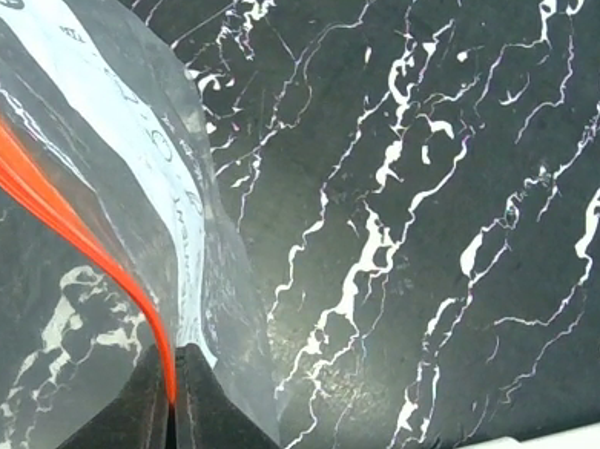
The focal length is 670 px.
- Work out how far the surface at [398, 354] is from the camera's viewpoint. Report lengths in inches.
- approximately 15.3 in
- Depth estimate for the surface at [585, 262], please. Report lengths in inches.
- approximately 16.9 in
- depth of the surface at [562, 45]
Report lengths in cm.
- approximately 45.4 cm
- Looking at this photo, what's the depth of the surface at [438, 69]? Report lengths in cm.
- approximately 42.9 cm
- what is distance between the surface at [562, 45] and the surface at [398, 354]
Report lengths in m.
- approximately 0.222 m
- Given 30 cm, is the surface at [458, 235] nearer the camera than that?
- no
